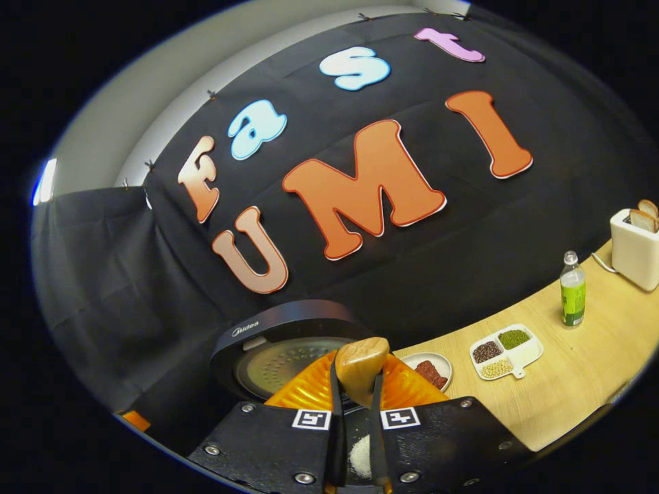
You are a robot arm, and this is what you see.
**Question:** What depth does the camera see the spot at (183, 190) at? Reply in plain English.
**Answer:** Somewhere near 80.6 centimeters.

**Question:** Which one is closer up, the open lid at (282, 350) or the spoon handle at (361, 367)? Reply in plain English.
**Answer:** It's the spoon handle.

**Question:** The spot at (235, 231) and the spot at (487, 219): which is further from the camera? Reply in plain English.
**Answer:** The spot at (235, 231), by depth.

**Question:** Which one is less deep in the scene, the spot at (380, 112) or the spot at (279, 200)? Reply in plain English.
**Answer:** The spot at (380, 112) is in front.

